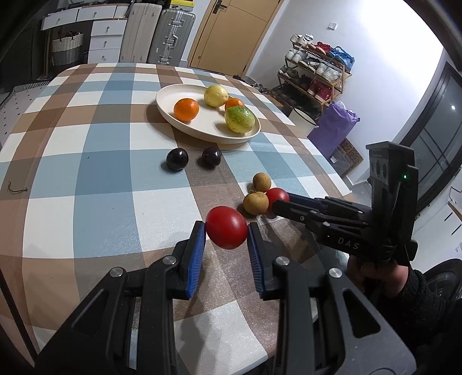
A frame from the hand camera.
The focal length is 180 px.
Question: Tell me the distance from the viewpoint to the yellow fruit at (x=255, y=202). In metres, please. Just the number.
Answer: 0.188

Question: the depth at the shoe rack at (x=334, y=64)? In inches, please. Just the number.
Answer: 42.9

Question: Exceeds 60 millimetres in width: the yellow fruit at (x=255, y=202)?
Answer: No.

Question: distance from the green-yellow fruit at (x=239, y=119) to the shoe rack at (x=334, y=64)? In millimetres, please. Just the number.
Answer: 1541

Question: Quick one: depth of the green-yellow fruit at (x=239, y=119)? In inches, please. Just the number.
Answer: 10.9

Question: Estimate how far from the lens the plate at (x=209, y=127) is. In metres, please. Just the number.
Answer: 0.289

